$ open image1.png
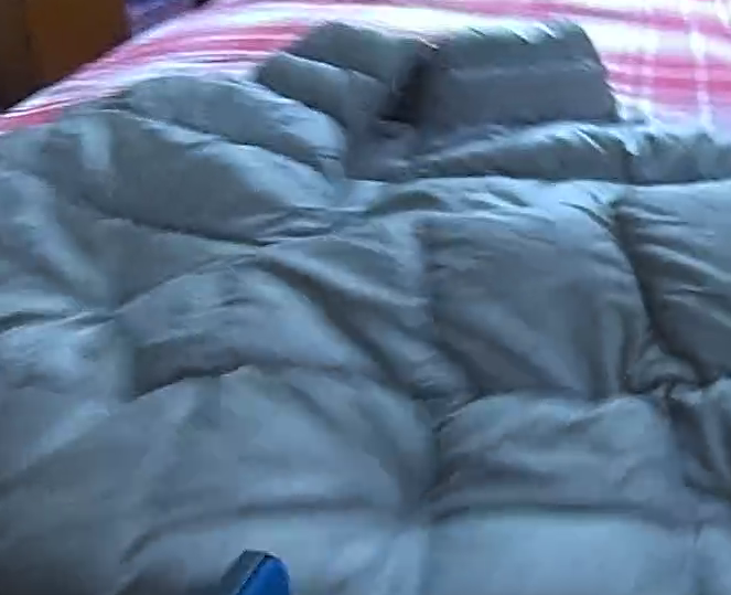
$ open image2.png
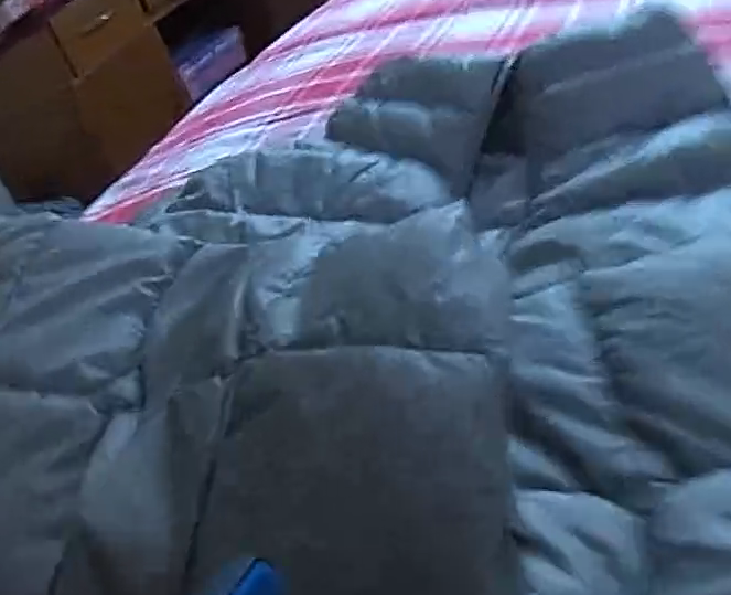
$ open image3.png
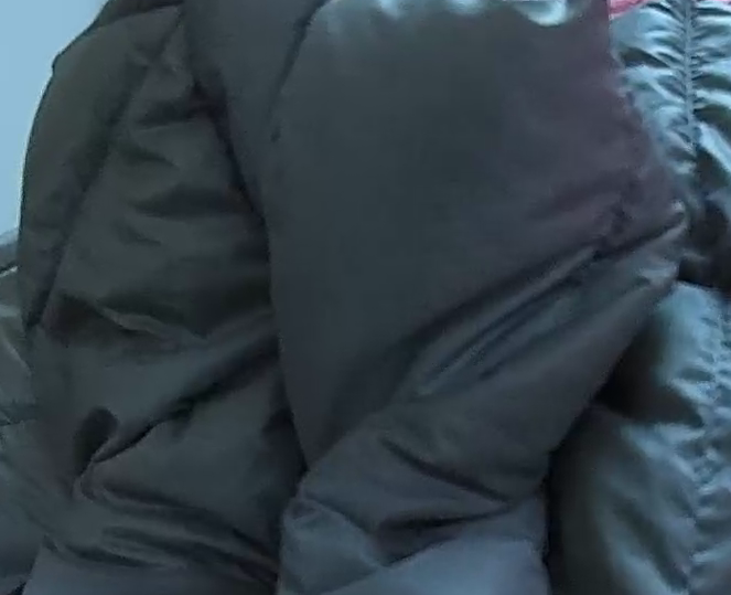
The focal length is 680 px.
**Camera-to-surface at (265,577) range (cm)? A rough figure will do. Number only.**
11

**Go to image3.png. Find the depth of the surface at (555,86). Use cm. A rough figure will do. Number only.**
9

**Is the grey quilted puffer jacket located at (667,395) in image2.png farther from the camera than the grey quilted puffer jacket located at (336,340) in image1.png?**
Nope

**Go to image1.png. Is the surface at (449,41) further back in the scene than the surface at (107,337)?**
Yep

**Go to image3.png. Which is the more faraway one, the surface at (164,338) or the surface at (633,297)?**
surface at (164,338)

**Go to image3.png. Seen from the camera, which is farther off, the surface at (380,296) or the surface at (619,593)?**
surface at (380,296)

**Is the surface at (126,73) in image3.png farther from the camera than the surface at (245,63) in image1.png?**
Nope

